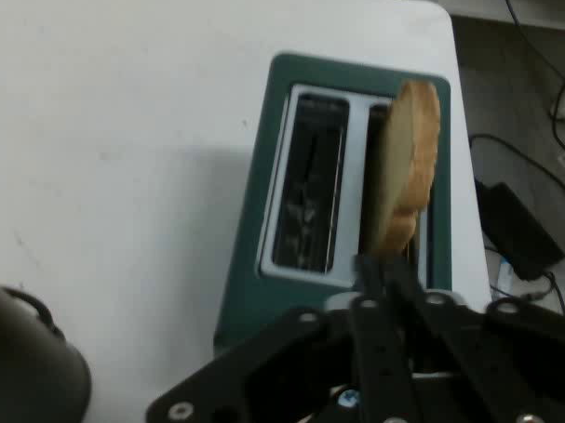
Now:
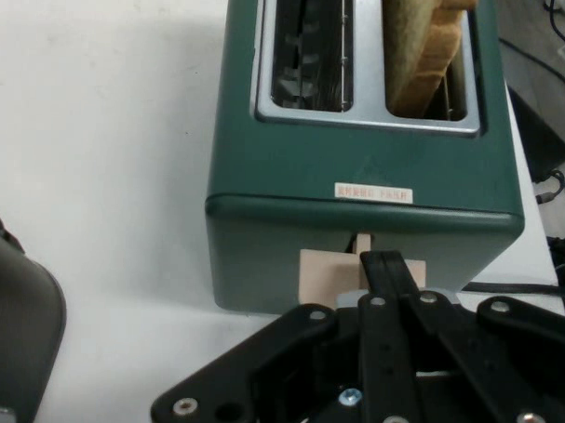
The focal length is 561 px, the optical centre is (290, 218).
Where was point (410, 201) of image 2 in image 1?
hidden
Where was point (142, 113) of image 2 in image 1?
[173, 224]
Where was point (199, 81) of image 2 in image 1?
[223, 198]
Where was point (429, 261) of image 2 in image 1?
hidden
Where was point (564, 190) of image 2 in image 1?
[554, 290]
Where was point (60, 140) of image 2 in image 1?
[105, 243]
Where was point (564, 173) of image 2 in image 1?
[555, 274]
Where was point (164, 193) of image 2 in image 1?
[184, 295]
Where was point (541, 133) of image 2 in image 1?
[537, 235]
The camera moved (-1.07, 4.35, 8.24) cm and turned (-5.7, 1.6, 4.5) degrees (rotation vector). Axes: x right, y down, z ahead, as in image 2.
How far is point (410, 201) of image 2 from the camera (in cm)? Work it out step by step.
Match in image 1: hidden, so can't triangulate
Depth by eye ≈ 22.2 cm
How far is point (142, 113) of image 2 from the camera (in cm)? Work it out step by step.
Match in image 1: (173, 224)
Lens distortion: small
Corrected for the turn = (173, 224) rotated by (5.7, -1.6, -4.5) degrees = (155, 178)
Shift in y = 178 − 113 = 65 px
Pixels from centre = 178 − 218 = -40 px
Depth = (focal length × move down − pixels from centre × move ahead) ÷ shift = (561 × 4.35 − (-40) × 8.24) ÷ 65 = (2440.35 − (-329.6)) ÷ 65 = 2769.95 ÷ 65 = 42.6 cm
